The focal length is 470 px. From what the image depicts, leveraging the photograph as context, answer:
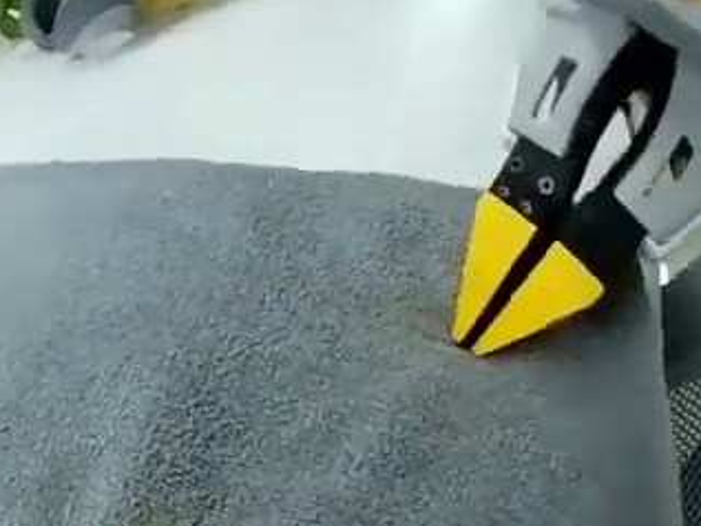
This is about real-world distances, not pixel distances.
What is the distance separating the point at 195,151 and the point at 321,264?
0.121 meters

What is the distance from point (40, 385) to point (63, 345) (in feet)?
0.057

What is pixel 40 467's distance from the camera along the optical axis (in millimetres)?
110

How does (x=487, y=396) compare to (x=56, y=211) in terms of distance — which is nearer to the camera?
(x=487, y=396)

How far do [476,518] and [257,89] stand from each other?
0.276 metres

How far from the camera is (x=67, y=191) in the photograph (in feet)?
0.669

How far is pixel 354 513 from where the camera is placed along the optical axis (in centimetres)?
11.2

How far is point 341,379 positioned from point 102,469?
0.255 feet

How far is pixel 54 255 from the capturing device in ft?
0.564

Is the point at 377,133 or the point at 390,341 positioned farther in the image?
the point at 377,133

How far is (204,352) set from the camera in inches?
5.60

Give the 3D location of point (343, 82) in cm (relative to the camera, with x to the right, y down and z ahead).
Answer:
(0.2, -12.1, 30.0)

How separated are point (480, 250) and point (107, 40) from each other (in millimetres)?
435

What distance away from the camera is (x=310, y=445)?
12.5 centimetres

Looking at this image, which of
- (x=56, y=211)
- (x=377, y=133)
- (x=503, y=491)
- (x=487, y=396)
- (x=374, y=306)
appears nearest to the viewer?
(x=503, y=491)

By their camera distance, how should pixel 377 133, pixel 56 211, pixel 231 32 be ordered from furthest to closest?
pixel 231 32 > pixel 377 133 > pixel 56 211

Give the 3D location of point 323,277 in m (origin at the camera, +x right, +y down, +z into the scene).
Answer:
(-0.009, 0.005, 0.166)

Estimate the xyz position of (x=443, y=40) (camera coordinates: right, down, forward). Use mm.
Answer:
(91, -191, 368)

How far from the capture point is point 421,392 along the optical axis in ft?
0.454

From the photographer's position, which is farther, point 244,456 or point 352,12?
point 352,12

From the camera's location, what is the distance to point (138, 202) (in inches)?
7.63

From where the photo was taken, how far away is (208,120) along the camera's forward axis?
269 mm

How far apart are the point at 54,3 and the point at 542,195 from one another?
55.4 centimetres
